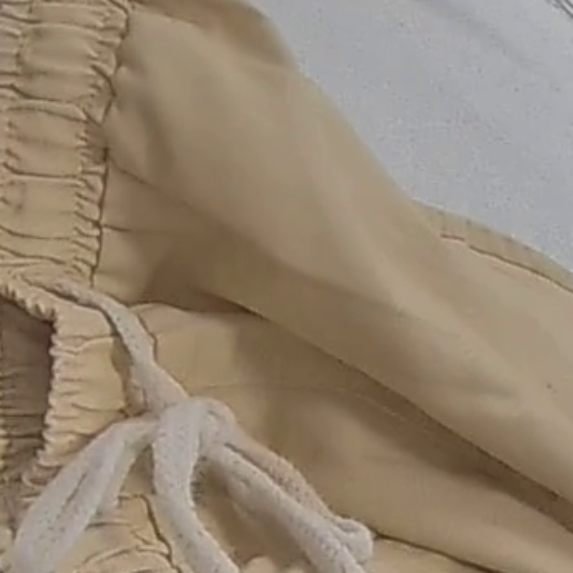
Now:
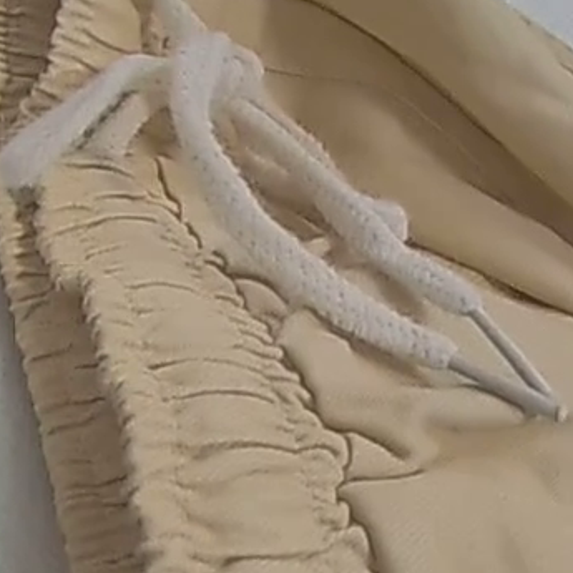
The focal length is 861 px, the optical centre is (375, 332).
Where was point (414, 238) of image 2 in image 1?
[380, 550]
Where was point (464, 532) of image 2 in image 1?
out of view
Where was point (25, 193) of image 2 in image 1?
out of view
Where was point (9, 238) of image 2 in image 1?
out of view
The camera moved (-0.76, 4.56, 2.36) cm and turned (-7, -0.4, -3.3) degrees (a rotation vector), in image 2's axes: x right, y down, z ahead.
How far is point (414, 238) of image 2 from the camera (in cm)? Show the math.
In image 1: (380, 550)
Lens distortion: small
With the camera's turn undone = (380, 550) rotated by (7, 0.4, 3.3) degrees = (377, 441)
Shift in y = 441 - 238 = 203 px
Pixels from centre = 441 - 332 = 109 px
Depth = (focal length * move down - pixels from centre * move ahead) / shift = (861 * 4.56 - 109 * 2.36) / 203 = (3926.16 - 257.24) / 203 = 3668.92 / 203 = 18.1 cm
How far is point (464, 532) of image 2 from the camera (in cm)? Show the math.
In image 1: out of view, so can't triangulate
Estimated depth ~ 12.0 cm
